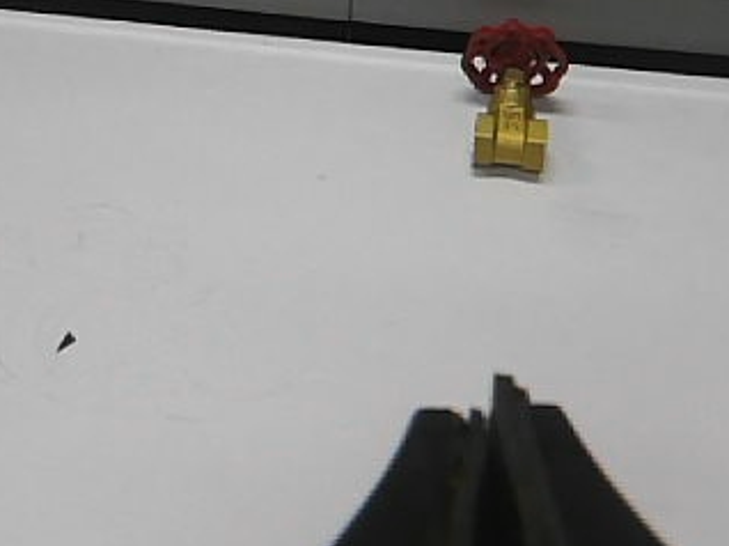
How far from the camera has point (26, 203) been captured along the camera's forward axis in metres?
0.496

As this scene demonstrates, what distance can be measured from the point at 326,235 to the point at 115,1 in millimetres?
208

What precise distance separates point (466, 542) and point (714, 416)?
0.348 m

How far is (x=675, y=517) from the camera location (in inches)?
15.12

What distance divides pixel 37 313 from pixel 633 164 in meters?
0.275

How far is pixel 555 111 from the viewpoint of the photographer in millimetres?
561

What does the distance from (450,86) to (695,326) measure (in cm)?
19.4

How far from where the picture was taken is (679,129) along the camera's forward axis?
1.815ft

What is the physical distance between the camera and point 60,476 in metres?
0.393

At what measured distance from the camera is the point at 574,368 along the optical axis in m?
0.434

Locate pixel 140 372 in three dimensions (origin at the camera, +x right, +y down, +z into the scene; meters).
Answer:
(-0.081, 0.036, 0.428)

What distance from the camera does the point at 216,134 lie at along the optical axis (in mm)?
537

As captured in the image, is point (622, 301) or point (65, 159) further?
point (65, 159)

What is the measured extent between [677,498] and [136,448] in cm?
18.8

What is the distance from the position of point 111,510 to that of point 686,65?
379 mm

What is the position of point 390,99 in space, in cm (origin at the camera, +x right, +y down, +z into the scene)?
(1.3, -8.7, 56.5)

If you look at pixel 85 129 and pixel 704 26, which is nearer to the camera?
pixel 85 129

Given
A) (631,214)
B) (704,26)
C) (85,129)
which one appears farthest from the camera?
(704,26)

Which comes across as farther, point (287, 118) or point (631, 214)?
point (287, 118)

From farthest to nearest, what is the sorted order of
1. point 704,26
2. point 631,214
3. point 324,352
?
1. point 704,26
2. point 631,214
3. point 324,352

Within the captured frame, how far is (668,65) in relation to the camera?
0.592 m

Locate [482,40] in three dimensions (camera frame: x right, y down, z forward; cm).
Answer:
(5.7, -11.3, 54.0)

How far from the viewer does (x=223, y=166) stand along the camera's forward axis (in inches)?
20.47
